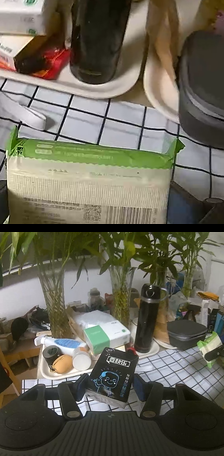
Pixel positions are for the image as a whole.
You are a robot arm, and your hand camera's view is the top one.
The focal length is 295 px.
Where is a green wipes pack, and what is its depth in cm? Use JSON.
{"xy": [90, 187], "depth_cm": 11.8}
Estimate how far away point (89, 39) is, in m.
0.33
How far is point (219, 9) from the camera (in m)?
0.41
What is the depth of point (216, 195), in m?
0.30
